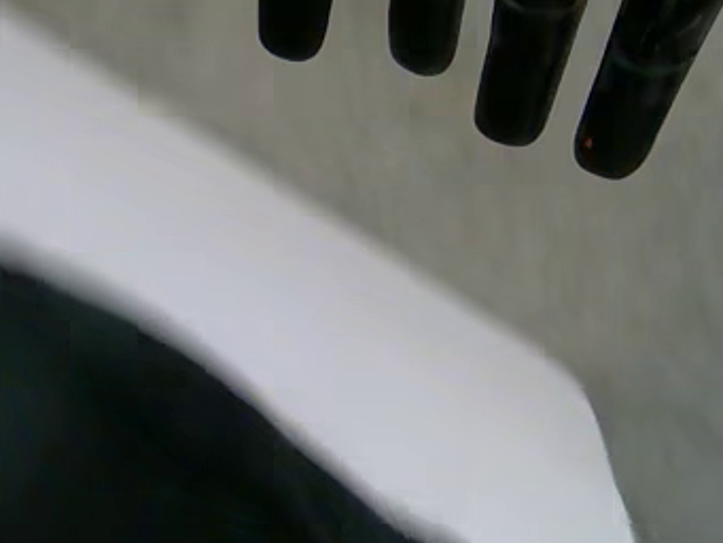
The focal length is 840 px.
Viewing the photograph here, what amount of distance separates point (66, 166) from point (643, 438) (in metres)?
0.523

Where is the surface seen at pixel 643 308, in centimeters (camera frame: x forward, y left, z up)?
(69.5, -22.3, -3.1)

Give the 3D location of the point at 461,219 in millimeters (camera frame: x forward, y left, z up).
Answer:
(688, -78, 40)

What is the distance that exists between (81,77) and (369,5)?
223 millimetres

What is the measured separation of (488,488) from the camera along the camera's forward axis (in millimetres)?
443

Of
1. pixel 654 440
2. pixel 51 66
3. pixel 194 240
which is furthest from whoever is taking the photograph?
pixel 654 440

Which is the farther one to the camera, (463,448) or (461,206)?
(461,206)

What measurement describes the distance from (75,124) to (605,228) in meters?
0.404

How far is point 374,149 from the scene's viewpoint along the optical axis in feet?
2.223

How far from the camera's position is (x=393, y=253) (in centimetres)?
70.3

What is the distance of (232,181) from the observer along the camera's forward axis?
62.2cm

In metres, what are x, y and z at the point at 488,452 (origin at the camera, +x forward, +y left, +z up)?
(0.481, -0.072, -0.104)

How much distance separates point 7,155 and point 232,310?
149 mm

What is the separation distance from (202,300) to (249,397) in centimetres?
7.8

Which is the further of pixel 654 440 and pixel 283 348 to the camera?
pixel 654 440

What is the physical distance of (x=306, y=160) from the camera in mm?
685

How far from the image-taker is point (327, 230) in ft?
2.158

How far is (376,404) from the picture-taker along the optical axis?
1.478 feet

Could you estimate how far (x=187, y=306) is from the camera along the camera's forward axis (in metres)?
0.417

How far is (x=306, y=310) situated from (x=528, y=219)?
253mm

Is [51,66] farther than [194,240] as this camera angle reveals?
Yes

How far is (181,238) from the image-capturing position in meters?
0.481

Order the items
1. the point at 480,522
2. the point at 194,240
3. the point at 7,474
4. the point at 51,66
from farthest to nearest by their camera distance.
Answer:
the point at 51,66 > the point at 194,240 > the point at 480,522 > the point at 7,474
